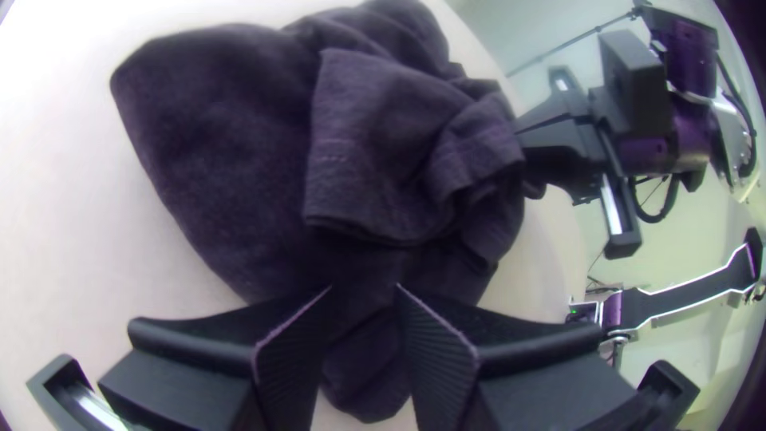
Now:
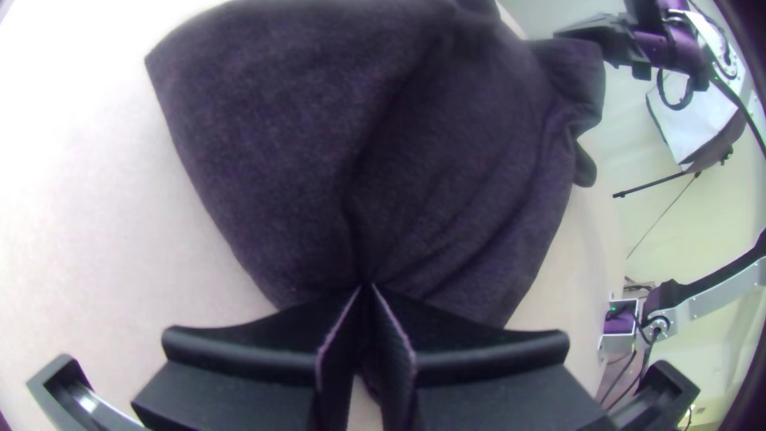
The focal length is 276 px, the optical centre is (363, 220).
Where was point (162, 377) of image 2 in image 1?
on the gripper
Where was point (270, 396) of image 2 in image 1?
on the gripper
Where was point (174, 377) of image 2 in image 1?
on the gripper
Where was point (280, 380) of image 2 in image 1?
on the gripper
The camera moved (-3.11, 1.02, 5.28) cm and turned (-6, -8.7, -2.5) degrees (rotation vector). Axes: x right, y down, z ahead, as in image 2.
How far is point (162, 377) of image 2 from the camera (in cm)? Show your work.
Same point in image 1: it moves with the camera, so can't triangulate
Depth by eye ≈ 3.3 cm
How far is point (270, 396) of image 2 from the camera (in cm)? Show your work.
Same point in image 1: it moves with the camera, so can't triangulate
Depth by eye ≈ 3.6 cm
